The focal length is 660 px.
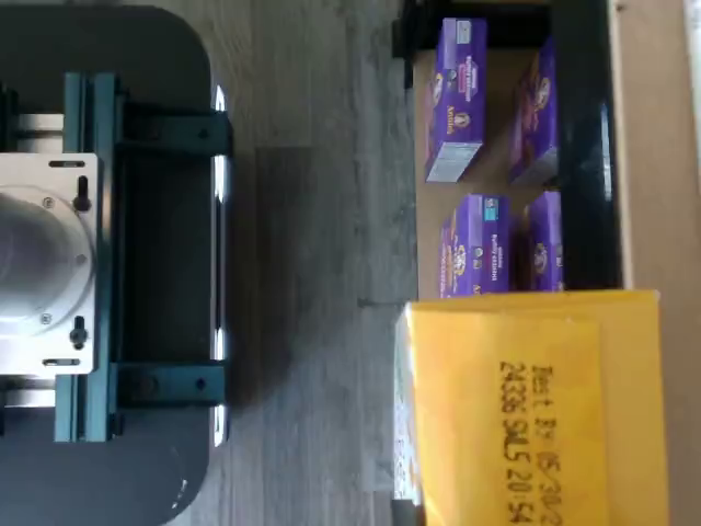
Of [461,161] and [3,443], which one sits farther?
[461,161]

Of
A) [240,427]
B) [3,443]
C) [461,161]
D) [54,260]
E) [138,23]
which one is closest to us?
[54,260]

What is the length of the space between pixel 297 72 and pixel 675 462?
87.8cm

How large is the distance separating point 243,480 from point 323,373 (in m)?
0.187

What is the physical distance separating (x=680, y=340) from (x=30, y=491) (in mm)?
588

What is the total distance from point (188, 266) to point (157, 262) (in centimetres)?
3.0

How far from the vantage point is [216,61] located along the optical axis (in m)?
1.008

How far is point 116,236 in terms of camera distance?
0.591 metres

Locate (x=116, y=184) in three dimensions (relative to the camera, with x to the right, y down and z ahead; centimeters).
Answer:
(-21.8, -8.1, 59.5)

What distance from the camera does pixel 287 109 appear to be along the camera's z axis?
3.289 ft

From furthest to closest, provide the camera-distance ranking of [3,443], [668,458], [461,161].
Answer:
[461,161] > [3,443] > [668,458]

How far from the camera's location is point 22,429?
2.035ft

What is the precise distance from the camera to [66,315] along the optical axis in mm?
554

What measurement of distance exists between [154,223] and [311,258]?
14.35 inches

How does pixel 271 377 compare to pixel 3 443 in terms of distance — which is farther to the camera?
pixel 271 377

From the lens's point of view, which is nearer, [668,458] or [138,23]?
[668,458]

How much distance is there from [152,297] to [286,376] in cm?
36.3

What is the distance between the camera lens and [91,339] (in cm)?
55.6

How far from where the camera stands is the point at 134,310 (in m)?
0.628

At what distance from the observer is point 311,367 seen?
0.962m

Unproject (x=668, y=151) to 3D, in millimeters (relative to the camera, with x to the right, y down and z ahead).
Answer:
(119, -47, 257)

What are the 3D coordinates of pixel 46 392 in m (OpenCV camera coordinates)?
(-0.289, 0.109, 0.614)

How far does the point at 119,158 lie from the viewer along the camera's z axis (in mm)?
600
